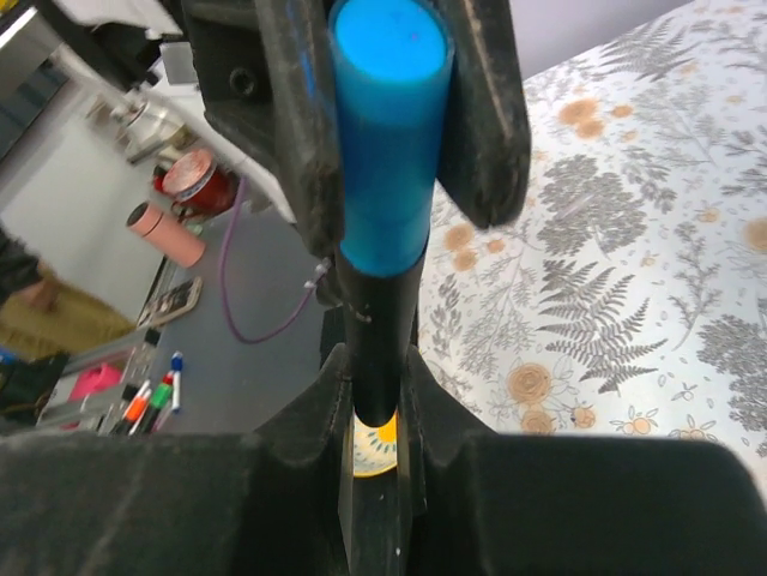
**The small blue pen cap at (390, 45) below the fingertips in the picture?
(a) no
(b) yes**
a

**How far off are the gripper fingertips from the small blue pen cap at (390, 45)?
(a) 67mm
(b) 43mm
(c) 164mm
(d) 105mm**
d

